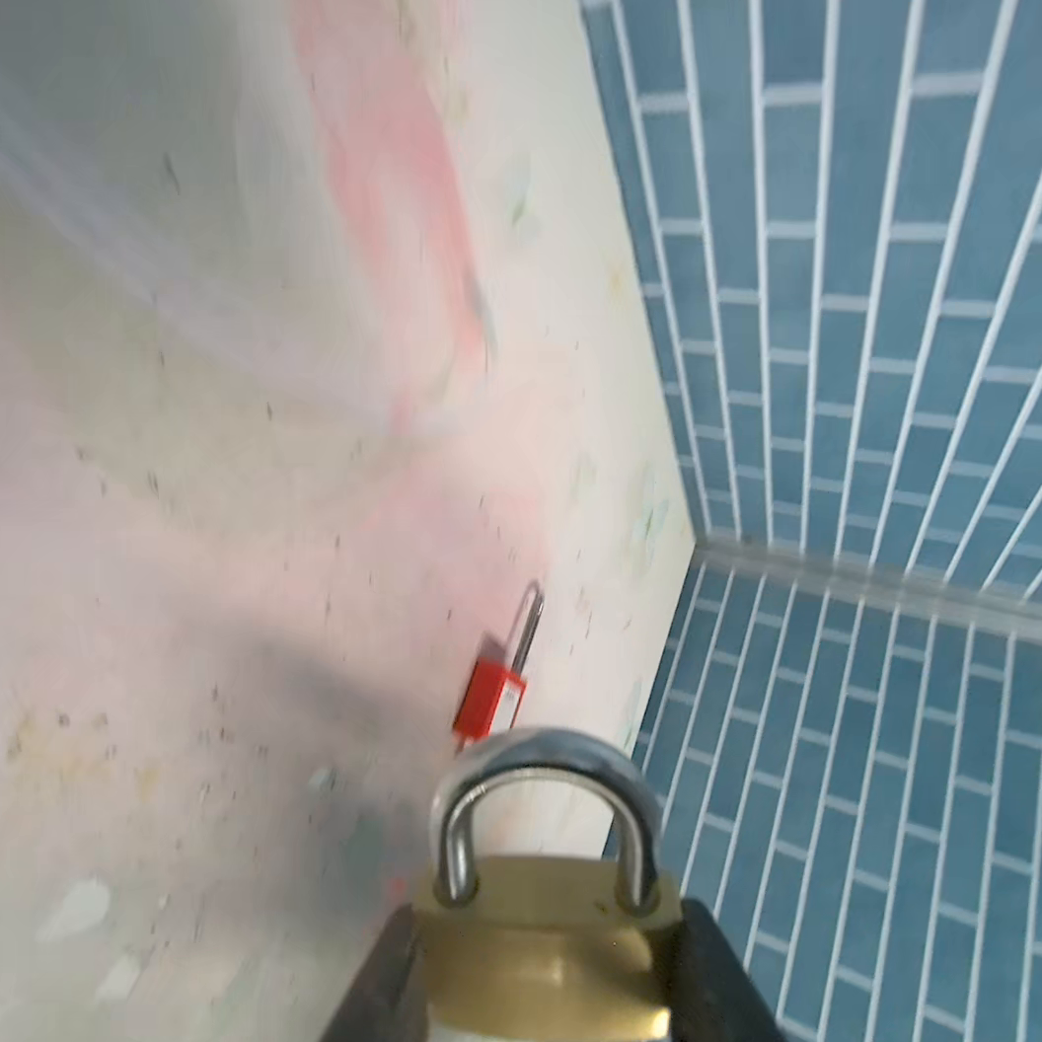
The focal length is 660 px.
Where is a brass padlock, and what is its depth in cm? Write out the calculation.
Position in the image: (545, 937)
Endpoints: (434, 872), (681, 901)
Size in the image = sqrt((681 - 434)**2 + (901 - 872)**2) = 249 px
Actual size ~ 3.3 cm
Depth = focal length * actual size / size in the image = 660 * 3.3 / 249 = 8.7 cm
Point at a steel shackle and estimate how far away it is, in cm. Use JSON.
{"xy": [519, 756], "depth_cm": 8.3}
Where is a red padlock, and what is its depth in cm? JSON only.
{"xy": [492, 699], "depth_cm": 39.5}
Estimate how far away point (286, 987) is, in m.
0.304
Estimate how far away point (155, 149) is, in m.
0.187
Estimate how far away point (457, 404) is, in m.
0.340
